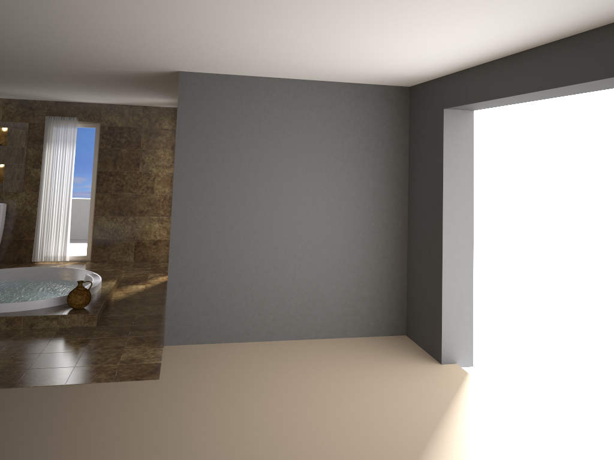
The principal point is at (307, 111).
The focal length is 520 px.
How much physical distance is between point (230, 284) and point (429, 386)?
1.92 meters

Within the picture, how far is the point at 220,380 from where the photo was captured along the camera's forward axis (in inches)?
157

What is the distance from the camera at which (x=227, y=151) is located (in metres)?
4.92

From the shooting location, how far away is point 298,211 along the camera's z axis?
502 centimetres

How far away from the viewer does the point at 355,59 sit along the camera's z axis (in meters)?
4.06

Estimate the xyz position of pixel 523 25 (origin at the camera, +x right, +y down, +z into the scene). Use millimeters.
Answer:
(1223, -483, 2925)

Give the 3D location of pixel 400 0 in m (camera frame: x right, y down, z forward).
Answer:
(0.46, -0.54, 2.56)

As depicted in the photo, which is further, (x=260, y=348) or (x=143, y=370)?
(x=260, y=348)

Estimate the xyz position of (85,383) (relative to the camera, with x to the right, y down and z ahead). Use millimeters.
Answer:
(-1639, 2020, 3834)

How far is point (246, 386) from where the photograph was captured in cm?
389

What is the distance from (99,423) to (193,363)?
108 cm

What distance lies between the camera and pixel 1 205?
7586mm

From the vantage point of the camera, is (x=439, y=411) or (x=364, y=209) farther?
(x=364, y=209)

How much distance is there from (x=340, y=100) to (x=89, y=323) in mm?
3314

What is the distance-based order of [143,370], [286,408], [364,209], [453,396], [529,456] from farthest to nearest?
[364,209] → [143,370] → [453,396] → [286,408] → [529,456]

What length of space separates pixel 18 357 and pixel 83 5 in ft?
10.6

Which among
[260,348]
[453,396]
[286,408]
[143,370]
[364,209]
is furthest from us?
[364,209]

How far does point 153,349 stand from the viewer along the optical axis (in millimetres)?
4552

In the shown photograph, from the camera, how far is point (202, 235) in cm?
481

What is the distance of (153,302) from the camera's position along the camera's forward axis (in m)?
5.99

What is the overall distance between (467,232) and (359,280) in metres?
1.20

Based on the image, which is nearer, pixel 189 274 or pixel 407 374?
pixel 407 374

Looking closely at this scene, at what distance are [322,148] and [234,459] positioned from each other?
9.12 feet
